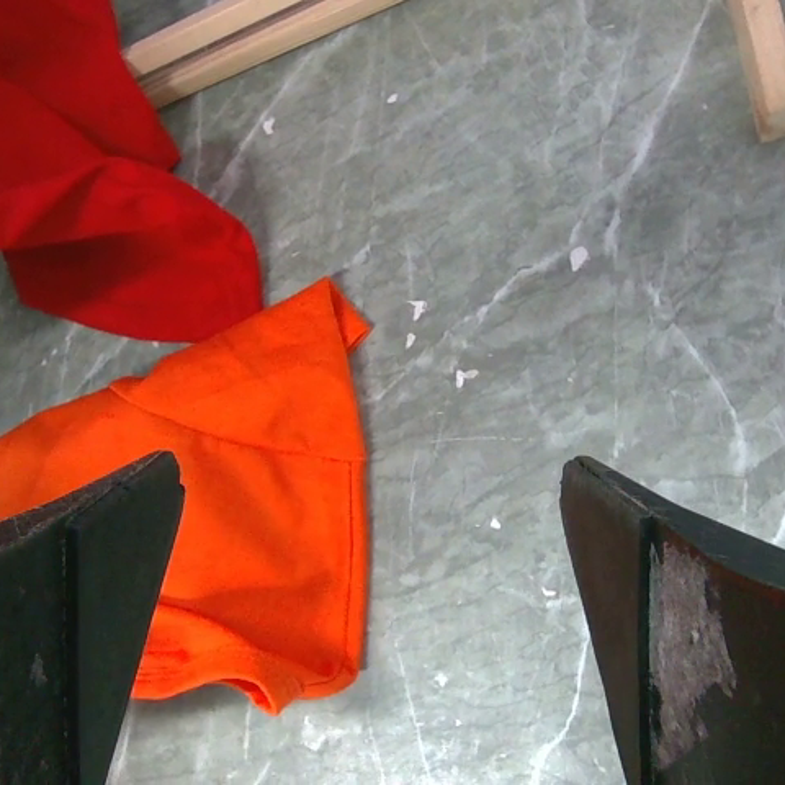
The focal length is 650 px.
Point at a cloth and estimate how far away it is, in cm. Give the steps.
Location: (254, 408)
Edge pixels: (141, 378), (291, 698)
Apparent size = sqrt((291 - 141)^2 + (698 - 378)^2) = 353 px
True size: about 15.8 cm
Distance from the camera = focal length * true size / apparent size = 650 * 15.8 / 353 = 29.1 cm
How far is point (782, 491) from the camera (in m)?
0.243
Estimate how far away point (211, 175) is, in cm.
37.7
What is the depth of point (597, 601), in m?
0.124
